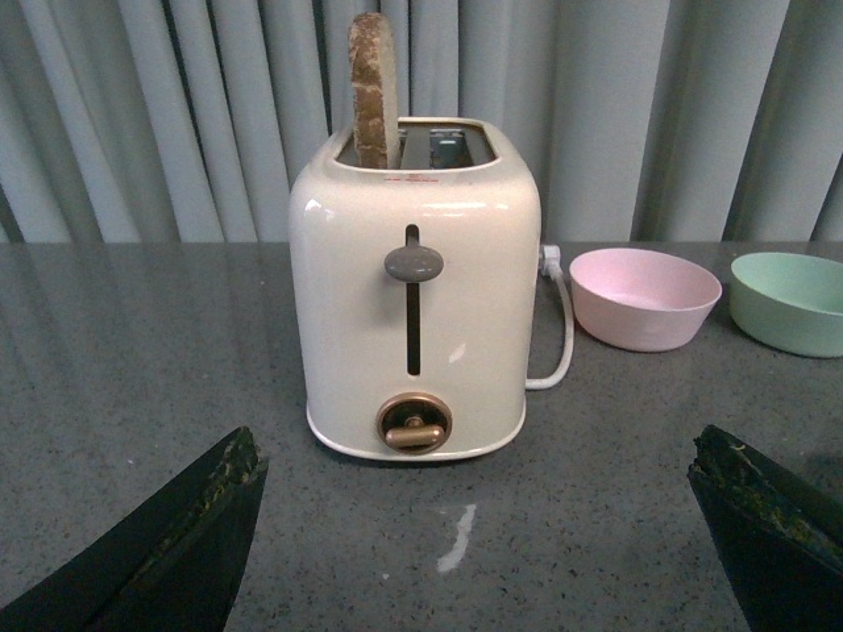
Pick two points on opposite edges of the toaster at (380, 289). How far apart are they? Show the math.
Physical span ≈ 11.6 cm
Opposite edges: (294, 289), (534, 289)
Apparent span = 534 − 294 = 240 px
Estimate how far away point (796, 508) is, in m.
0.074
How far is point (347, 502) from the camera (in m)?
0.280
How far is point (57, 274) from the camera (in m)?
0.535
